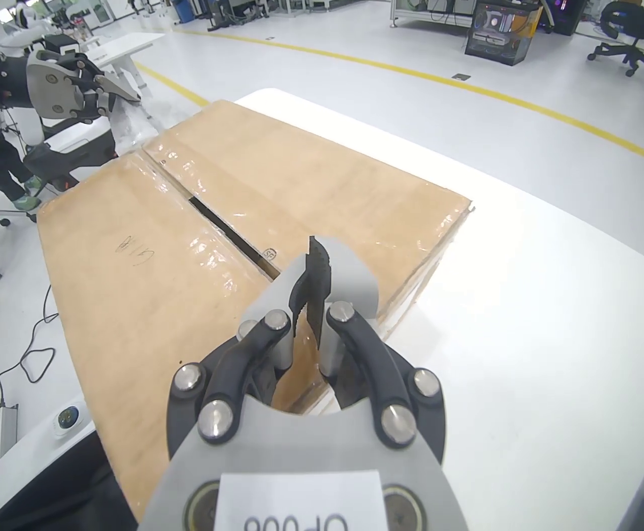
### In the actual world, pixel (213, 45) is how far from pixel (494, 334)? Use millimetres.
4818 mm

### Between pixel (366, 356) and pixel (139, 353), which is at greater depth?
Pixel (139, 353)

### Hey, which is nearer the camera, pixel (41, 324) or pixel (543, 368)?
Pixel (543, 368)

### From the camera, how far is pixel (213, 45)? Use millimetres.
3393 mm

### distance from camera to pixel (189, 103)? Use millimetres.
2305 mm

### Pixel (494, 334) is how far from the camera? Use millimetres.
255 mm

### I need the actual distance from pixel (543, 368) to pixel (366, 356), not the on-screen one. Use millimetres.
286 mm

